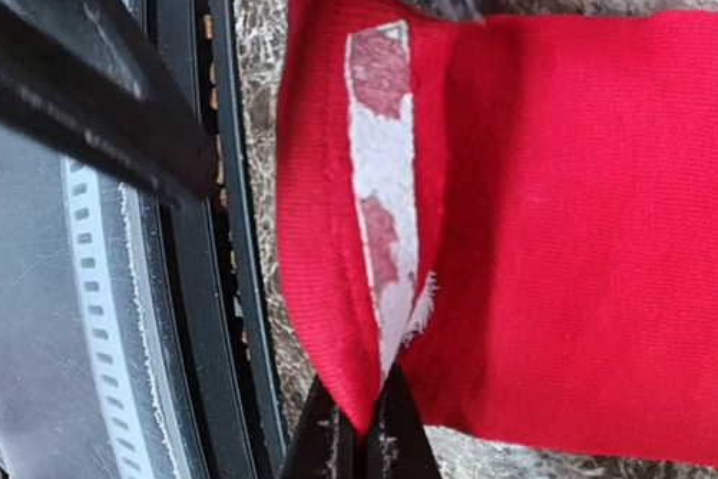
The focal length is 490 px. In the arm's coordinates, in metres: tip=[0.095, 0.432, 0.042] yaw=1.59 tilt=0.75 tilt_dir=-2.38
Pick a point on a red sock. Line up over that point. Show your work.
Red sock: at (605, 184)
Going straight down, the gripper lands at: (401, 366)
Gap right in the picture ≈ 0.036 m
Gap up in the picture ≈ 0.036 m
Picture right, in the arm's axes = (cos(yaw), sin(yaw)) = (cos(1.59), sin(1.59)) = (-0.019, 1.000)
Picture up, in the arm's axes = (-sin(yaw), cos(yaw)) = (-1.000, -0.019)
Move = gap right × picture right + gap up × picture up = 0.036 × (-0.019, 1.000) + 0.036 × (-1.000, -0.019) = (-0.037, 0.035) m
Goal = tip + move = (0.095, 0.432) + (-0.037, 0.035) = (0.058, 0.467) m
Length of the move = √((-0.037)² + 0.035²) = 0.051 m
Lined up already (within 0.02 m)? 0.051 ≥ 0.02, so no
